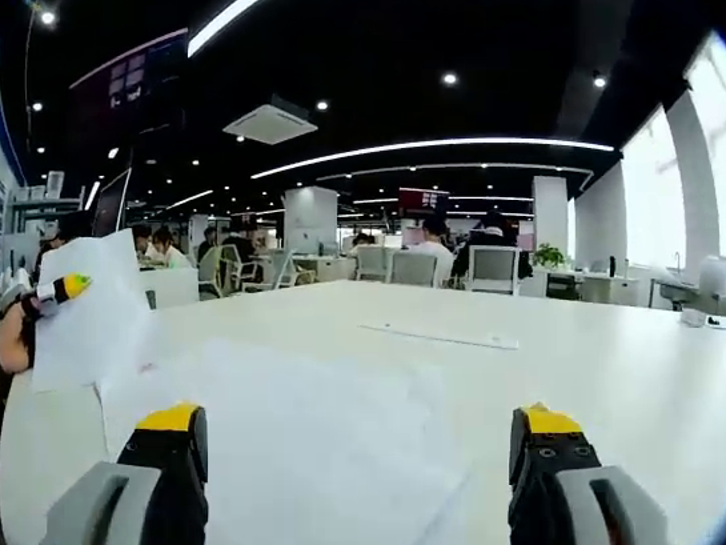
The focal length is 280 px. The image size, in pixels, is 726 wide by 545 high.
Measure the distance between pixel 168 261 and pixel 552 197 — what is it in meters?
6.322

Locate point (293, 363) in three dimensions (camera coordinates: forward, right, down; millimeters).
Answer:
(328, -86, 112)

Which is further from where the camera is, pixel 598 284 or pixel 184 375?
pixel 598 284

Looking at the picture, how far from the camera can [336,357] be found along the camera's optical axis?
0.355 m

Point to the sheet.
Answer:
(95,321)

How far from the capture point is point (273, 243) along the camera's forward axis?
18.226 feet

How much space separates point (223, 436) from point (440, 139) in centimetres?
453.3

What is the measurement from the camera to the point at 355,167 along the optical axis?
17.335 feet

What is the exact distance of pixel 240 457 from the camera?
0.148 m

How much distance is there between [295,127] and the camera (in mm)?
3233

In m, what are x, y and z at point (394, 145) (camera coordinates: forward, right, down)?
(4.270, 0.527, -2.085)

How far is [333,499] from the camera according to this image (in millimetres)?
120

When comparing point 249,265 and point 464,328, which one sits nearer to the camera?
point 464,328

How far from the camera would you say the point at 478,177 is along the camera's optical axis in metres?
5.557

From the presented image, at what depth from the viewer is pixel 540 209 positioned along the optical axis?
4745 millimetres

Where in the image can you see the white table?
[600,361]

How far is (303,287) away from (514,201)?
19.684 feet

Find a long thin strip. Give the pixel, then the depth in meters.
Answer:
(437,337), 0.448 meters

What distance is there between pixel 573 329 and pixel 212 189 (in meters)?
6.197
